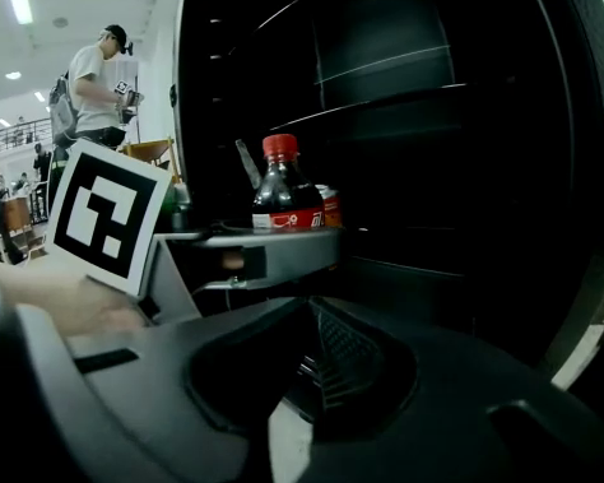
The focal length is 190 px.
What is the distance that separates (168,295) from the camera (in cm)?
8.5

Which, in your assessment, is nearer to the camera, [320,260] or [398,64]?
[320,260]

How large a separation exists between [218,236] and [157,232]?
0.100 feet

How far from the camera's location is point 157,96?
5.098ft

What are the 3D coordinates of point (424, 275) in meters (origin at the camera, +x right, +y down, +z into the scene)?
(0.167, 0.052, 0.238)

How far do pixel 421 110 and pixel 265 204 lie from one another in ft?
1.055

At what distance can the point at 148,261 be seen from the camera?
0.260 ft

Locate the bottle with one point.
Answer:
(279,198)

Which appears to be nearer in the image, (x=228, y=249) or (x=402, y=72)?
(x=228, y=249)

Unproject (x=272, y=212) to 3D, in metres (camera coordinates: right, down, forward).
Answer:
(-0.022, -0.021, 0.137)

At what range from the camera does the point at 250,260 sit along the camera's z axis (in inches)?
4.16

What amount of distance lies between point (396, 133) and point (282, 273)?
332mm

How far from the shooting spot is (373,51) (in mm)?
242

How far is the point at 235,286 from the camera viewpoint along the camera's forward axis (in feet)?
0.358

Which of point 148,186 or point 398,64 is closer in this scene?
point 148,186

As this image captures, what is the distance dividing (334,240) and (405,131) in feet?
0.969

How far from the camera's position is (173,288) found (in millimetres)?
85

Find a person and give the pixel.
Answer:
[100,75]

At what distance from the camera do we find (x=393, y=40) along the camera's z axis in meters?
0.212
